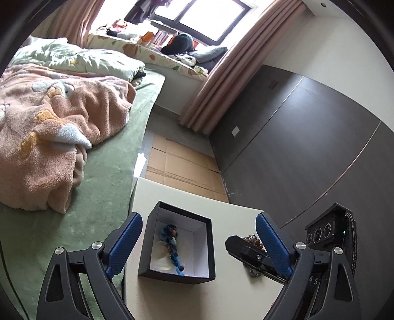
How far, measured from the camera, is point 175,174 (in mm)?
1092

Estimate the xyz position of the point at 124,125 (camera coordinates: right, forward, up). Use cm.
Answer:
(-21.4, 38.8, 13.4)

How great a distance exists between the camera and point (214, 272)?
0.19m

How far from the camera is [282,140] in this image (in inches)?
36.17

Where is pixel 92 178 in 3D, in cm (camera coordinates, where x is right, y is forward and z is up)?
(-20.4, 24.1, -1.2)

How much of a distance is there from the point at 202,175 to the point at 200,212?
91.8cm

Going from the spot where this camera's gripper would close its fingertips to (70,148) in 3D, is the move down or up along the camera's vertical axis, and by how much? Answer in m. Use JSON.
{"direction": "up", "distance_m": 0.074}

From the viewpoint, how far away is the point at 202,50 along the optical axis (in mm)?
1466

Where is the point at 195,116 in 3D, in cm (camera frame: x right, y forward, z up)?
(-2.5, 156.7, 59.6)

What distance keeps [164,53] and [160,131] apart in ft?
3.10

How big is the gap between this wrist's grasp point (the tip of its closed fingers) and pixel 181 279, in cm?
13.1

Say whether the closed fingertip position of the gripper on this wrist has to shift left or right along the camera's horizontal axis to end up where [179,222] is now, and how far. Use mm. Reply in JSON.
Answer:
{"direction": "left", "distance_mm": 33}

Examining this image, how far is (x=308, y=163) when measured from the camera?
70.0 cm

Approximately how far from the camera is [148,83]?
2.673 ft

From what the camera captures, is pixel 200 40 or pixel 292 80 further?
pixel 200 40

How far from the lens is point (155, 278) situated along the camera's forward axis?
0.18 m

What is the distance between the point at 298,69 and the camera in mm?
860

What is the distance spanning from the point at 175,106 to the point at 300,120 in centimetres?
130.8

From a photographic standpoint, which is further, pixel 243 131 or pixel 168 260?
pixel 243 131

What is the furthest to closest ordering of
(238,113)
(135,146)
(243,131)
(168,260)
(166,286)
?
(238,113)
(243,131)
(135,146)
(168,260)
(166,286)

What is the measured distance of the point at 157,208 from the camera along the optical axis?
0.725 ft

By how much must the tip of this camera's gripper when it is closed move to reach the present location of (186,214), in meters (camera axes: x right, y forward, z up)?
(-0.021, 0.123, -0.040)

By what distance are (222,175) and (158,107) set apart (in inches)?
40.76

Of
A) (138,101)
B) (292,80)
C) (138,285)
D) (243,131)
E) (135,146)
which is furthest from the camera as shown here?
(243,131)

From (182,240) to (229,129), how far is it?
1439mm

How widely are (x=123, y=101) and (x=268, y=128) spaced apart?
1.03 meters

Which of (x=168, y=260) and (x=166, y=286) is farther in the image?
(x=168, y=260)
